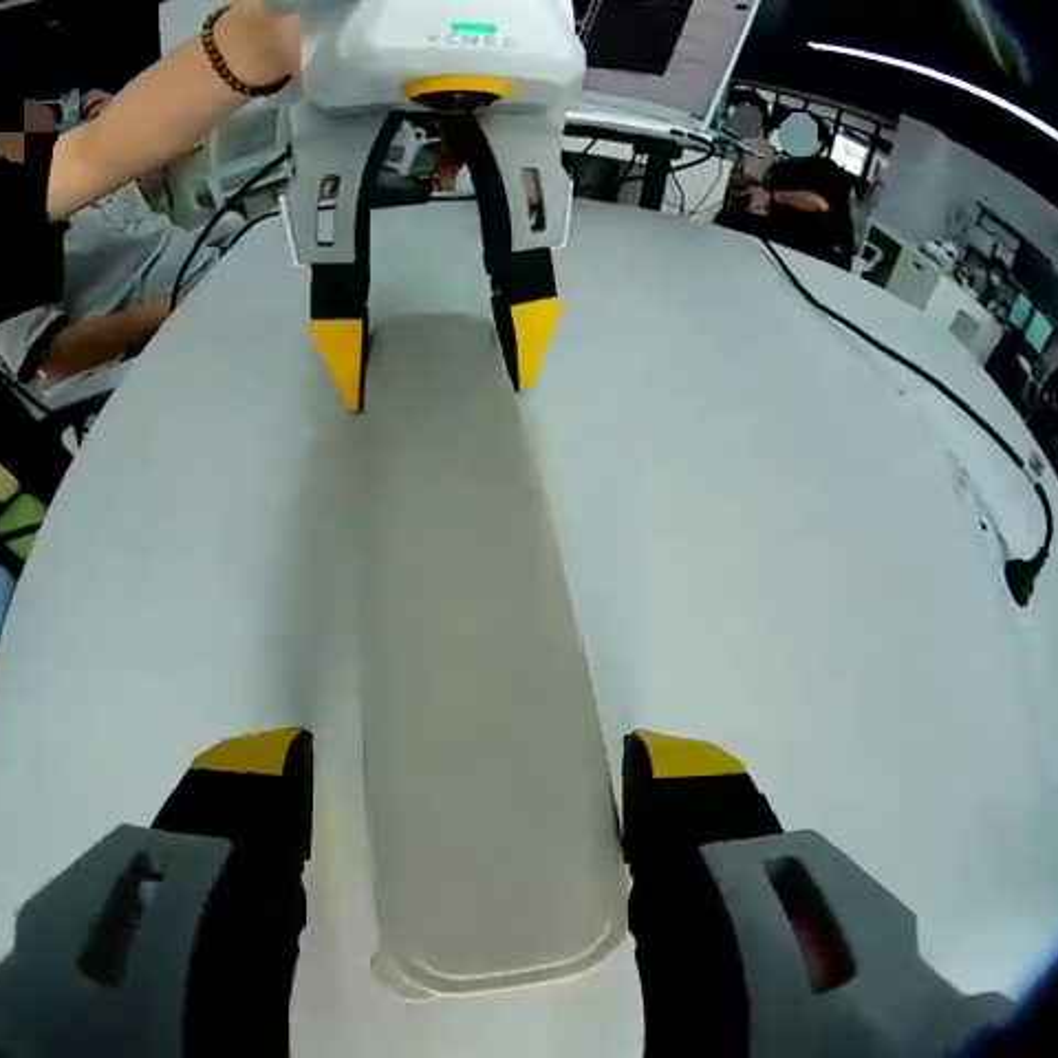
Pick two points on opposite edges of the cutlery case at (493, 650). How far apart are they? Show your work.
True size ≈ 5.3 cm
Opposite edges: (362, 658), (583, 646)
Apparent size = √((583 - 362)² + (658 - 646)²) = 221 px
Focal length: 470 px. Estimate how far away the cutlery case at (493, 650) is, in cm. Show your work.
Distance from the camera = focal length · true size / apparent size = 470 · 5.3 / 221 = 11.3 cm
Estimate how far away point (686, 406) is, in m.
0.21
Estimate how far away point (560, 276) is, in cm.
29.0
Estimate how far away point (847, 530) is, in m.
0.17
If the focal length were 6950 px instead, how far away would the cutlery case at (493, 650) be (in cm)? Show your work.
Distance from the camera = focal length · true size / apparent size = 6950 · 5.3 / 221 = 166.7 cm
